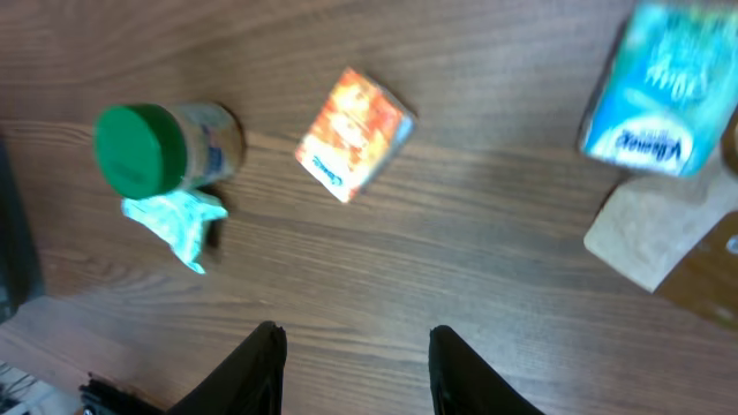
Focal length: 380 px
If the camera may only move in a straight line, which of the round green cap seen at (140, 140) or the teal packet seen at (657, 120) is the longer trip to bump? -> the round green cap
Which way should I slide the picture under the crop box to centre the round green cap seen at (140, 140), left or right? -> right
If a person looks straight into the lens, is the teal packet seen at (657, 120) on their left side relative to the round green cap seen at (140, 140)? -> yes
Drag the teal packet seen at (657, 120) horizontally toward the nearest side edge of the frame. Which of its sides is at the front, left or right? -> right
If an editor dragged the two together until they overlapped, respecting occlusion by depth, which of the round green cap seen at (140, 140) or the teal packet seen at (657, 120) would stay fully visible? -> the teal packet
